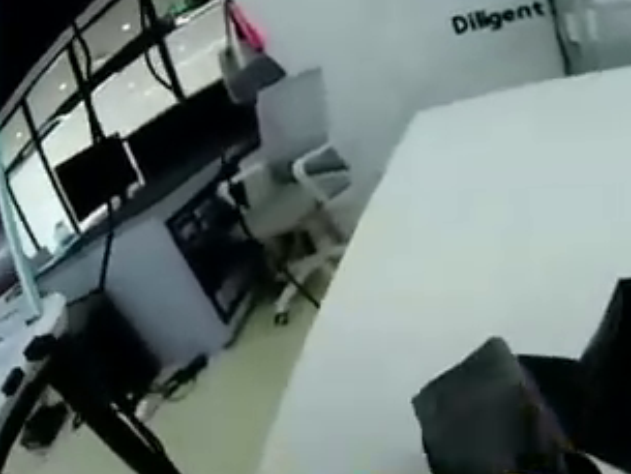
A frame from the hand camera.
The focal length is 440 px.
<question>Point (274, 17) is how far from the camera, in metres?</question>
<answer>2.30</answer>
<question>Point (315, 332) is how far from the camera, in metres?</question>
<answer>0.33</answer>
<question>Point (493, 42) is how far from the camera, in metres?</question>
<answer>2.18</answer>
<question>Point (203, 216) is how far from the camera, in metres?</question>
<answer>1.99</answer>
<question>Point (245, 249) is how far from the camera, in metres?</question>
<answer>2.29</answer>
